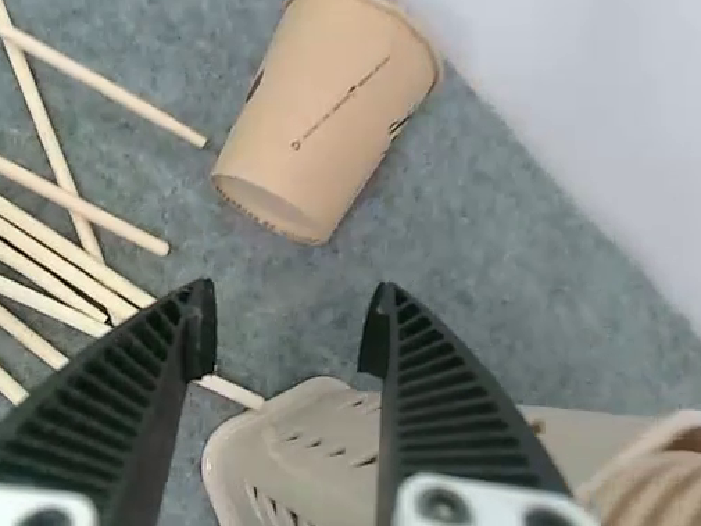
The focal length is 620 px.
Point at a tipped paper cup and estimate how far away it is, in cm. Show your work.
Pixel: (328, 124)
Opposite edges: (244, 211), (389, 1)
Size in pixels = sqrt((389 - 244)^2 + (211 - 1)^2) = 255 px
Real size ≈ 10.3 cm
Distance = focal length * real size / size in pixels = 620 * 10.3 / 255 = 25.0 cm
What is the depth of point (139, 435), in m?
0.09
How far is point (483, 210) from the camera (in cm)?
32.4
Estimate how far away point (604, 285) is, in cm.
34.3
